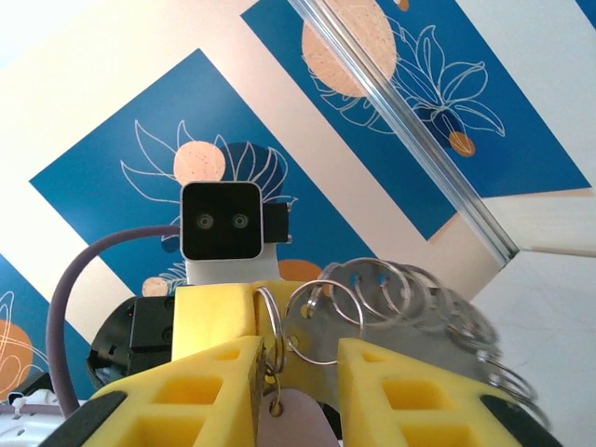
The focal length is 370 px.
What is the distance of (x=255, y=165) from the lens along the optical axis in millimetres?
745

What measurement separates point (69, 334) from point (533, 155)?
2.884ft

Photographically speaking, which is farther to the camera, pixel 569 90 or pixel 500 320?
pixel 500 320

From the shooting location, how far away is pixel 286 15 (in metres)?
0.751

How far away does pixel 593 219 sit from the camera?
573 mm

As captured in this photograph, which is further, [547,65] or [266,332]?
[547,65]

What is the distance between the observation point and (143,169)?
0.710 metres

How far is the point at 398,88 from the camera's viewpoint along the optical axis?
0.746 metres

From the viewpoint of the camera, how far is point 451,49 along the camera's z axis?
56.9cm

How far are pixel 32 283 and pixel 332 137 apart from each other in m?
0.648

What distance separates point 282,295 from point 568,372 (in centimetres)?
54.4

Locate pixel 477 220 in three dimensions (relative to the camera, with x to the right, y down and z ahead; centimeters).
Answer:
(39.7, -0.7, 79.9)

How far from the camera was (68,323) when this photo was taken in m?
0.687

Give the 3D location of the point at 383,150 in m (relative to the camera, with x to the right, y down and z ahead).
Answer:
(0.187, -0.157, 0.786)

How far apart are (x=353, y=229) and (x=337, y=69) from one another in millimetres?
340

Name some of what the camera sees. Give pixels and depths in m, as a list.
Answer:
- key (290, 419): 0.122 m

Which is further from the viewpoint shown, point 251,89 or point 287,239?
point 251,89

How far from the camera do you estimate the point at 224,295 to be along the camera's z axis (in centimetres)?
10.5
